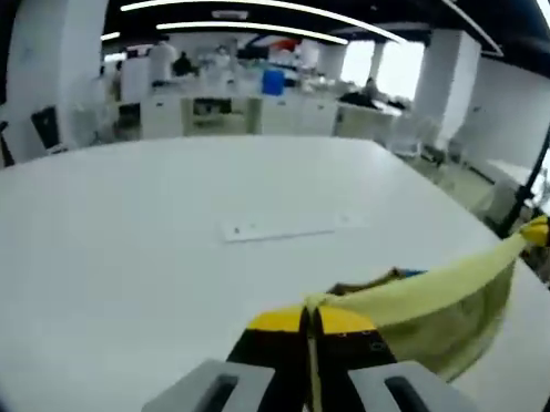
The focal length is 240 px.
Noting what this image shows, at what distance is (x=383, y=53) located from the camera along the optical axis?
477.1 cm

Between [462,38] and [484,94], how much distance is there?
1260 millimetres

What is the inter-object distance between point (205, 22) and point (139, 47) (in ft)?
7.500

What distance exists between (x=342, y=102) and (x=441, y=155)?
1722mm

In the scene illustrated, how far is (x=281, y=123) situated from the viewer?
7.273 feet

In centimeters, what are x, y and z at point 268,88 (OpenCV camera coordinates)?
(-9.0, -117.1, 214.8)

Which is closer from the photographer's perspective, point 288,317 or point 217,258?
point 288,317

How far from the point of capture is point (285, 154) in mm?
784

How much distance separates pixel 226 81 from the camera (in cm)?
194.0

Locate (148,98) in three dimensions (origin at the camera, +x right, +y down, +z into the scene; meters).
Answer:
(-1.190, -0.963, 1.765)

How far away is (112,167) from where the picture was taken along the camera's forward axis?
0.622 metres

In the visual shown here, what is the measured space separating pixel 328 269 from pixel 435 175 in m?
3.466

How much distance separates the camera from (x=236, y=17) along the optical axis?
184.77 inches

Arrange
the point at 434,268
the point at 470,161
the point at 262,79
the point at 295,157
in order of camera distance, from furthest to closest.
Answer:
the point at 470,161, the point at 262,79, the point at 295,157, the point at 434,268

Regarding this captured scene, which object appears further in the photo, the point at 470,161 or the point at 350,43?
the point at 350,43

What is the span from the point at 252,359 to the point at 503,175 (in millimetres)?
2317

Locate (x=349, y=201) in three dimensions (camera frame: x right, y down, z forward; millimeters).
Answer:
(184, -13, 564)

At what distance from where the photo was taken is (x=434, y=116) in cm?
333.1

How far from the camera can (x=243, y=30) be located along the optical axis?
513.9cm

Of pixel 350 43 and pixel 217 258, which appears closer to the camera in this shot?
pixel 217 258

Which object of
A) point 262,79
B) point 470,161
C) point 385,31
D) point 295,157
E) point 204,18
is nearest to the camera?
point 295,157

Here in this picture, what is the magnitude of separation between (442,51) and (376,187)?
4.334m

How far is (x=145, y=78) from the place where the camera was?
168.5 cm
